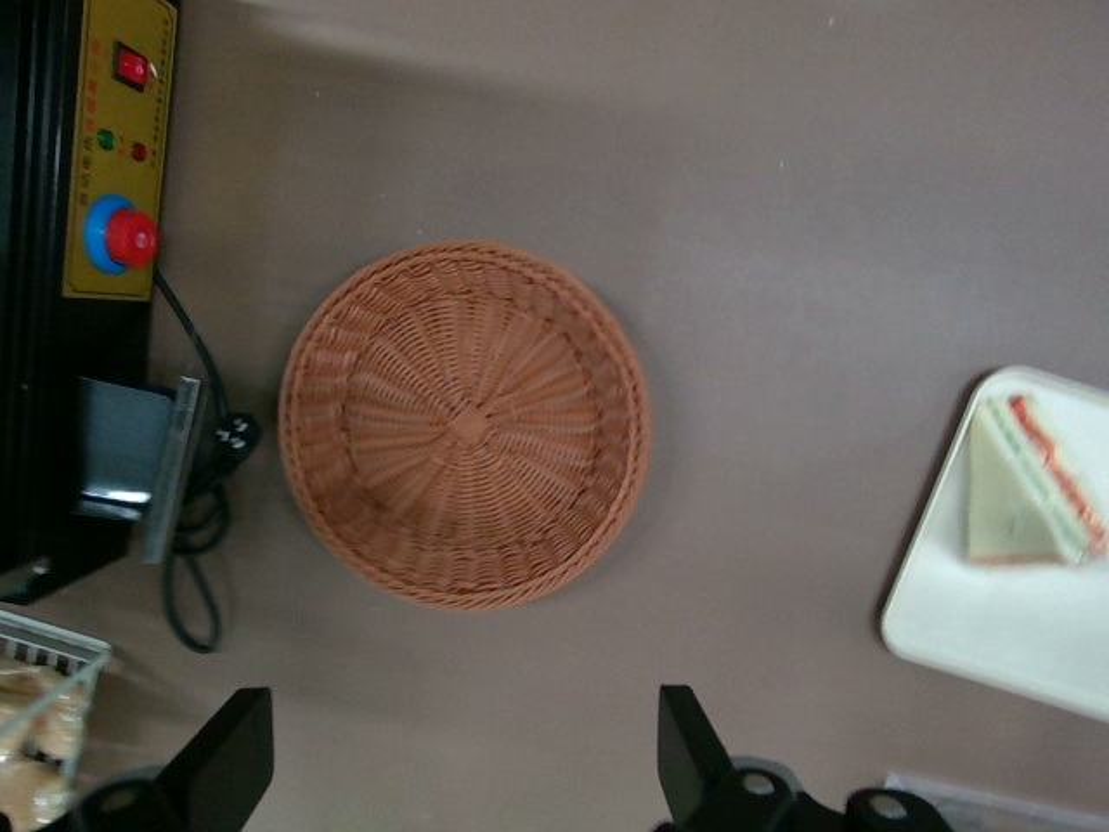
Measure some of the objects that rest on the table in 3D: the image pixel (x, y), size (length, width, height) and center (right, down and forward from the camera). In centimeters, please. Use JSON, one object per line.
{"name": "brown wicker basket", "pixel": [465, 425], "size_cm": [28.0, 27.9, 5.5], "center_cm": [-7.0, 0.8, 54.8]}

